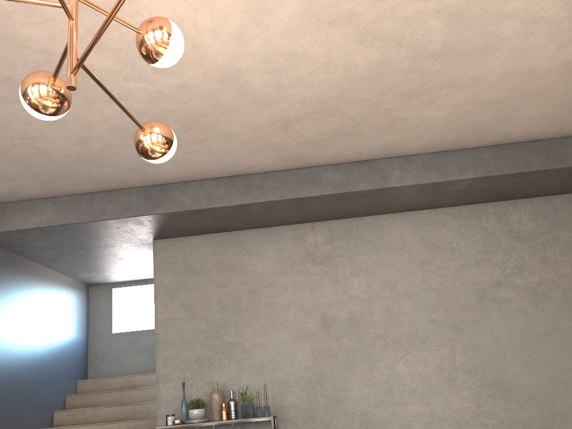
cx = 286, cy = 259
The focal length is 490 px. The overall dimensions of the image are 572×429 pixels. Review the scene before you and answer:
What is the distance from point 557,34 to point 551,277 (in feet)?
8.57

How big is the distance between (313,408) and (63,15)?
381cm

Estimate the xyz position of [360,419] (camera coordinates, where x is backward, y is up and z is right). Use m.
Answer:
(-4.76, -1.55, 0.71)

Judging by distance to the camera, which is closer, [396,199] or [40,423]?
[396,199]

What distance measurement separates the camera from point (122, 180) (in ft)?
15.1

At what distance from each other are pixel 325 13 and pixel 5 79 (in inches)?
79.1

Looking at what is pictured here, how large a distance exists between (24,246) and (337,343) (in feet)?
11.2

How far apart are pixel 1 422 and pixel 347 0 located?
4859 mm

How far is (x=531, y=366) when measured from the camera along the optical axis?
4.77 metres

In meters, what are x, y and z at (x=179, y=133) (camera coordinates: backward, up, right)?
(-3.89, 0.99, -0.84)

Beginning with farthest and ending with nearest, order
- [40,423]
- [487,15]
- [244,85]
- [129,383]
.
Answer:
1. [129,383]
2. [40,423]
3. [244,85]
4. [487,15]

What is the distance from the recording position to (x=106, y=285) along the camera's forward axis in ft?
23.2

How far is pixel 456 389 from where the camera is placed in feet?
15.6

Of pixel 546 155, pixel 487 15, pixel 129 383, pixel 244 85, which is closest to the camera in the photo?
pixel 487 15

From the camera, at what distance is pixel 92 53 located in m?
2.93

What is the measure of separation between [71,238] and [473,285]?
4163mm

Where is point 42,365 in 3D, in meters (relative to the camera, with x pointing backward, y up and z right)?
(-5.67, -1.21, -2.80)

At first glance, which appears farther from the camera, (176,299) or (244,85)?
(176,299)

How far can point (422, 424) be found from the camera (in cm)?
471

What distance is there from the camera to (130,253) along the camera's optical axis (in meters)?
5.78

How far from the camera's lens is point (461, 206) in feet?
17.2

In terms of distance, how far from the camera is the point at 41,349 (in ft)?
18.7

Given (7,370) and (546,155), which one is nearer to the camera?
(546,155)
